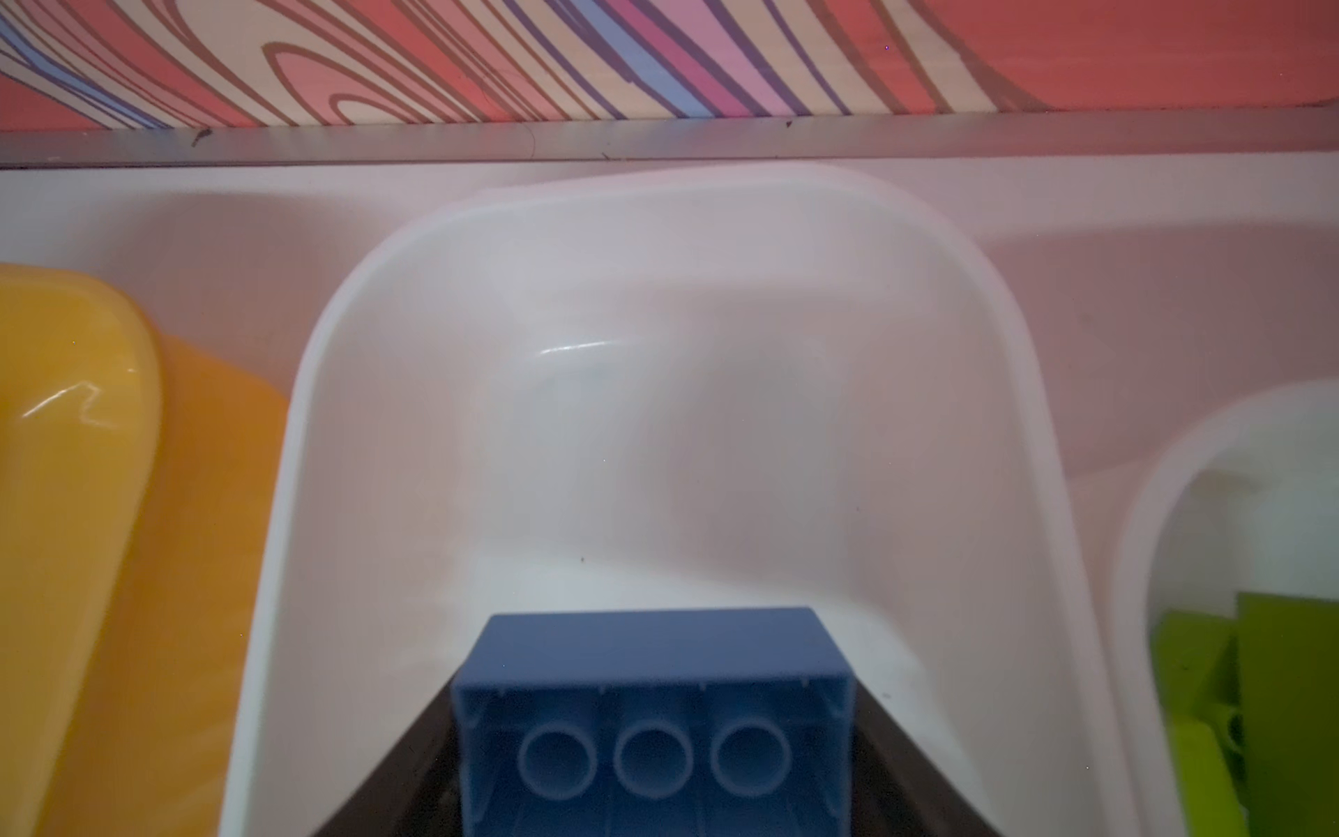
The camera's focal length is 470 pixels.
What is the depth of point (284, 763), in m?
0.100
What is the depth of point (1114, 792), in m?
0.077
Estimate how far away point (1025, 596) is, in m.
0.090
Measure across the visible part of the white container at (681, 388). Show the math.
Physical span ~ 16.5 cm
Edge pixels: (275, 500), (1067, 500)
Span in the image = 1067 - 275 = 792 px
